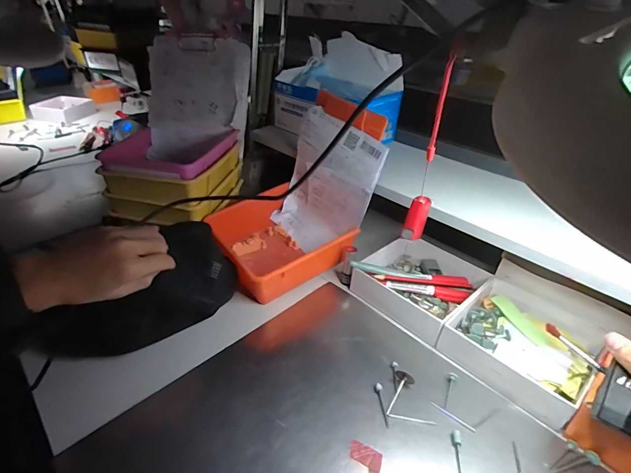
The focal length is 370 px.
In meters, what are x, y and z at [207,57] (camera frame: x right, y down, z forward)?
(-0.175, -0.290, 0.591)

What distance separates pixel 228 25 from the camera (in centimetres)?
70.4

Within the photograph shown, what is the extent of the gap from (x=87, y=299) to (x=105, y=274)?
38 mm

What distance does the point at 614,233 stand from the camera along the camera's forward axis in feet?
0.54

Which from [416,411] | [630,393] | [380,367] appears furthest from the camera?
[380,367]

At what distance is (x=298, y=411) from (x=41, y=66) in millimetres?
1754

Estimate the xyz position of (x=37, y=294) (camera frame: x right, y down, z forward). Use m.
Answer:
(-0.254, 0.053, 0.318)

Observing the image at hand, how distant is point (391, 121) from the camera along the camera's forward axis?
1.986 ft

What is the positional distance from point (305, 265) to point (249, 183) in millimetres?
353

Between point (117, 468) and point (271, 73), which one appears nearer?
point (117, 468)

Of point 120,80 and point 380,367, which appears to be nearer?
point 380,367

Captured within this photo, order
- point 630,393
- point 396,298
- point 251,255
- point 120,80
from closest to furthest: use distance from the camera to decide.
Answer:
point 630,393 < point 396,298 < point 251,255 < point 120,80

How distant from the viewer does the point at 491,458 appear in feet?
1.15

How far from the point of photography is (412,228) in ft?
1.27

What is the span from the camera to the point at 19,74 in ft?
3.85

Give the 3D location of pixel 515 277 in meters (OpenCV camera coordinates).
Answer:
(0.254, 0.052, 0.506)

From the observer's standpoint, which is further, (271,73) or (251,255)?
(271,73)

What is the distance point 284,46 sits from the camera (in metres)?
0.62

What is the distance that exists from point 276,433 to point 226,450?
0.157 feet

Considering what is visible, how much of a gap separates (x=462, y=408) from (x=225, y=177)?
0.44 m

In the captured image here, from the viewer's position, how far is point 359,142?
48.0cm

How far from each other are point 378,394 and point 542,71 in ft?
1.03

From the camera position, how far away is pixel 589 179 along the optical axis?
0.18m
